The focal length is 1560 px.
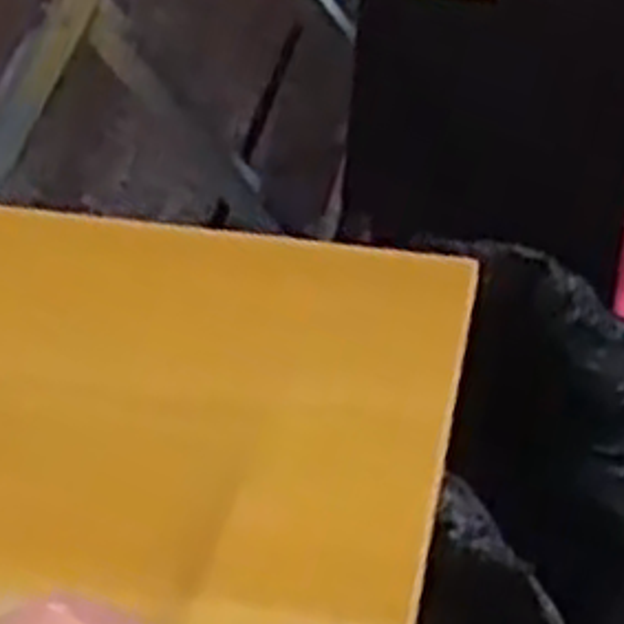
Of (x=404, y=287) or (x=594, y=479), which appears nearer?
(x=404, y=287)

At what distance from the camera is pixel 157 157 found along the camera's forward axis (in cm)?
127.2

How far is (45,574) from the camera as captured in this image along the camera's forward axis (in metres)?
0.511

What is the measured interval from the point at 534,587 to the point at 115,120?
2.095 ft

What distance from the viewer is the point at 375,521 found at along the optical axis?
20.51 inches

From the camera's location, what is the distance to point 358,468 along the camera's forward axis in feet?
1.748

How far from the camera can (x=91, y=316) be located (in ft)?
1.838

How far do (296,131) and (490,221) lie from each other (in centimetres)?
32.0

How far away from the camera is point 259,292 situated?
22.65 inches

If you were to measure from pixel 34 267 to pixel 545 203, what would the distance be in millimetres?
499

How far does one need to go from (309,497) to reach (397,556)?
1.42 inches

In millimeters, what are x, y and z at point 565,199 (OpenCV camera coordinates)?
(164, -73, 999)

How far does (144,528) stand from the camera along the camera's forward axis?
0.514 meters

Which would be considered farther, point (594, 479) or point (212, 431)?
point (594, 479)

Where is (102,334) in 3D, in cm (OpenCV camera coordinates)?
(-7.4, 0.8, 55.7)

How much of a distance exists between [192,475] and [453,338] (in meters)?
0.106

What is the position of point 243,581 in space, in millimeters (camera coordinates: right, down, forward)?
(-22, 86, 505)

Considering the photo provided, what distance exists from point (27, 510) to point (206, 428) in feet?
0.215

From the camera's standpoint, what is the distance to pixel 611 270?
3.415 feet

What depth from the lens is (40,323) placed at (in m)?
0.560
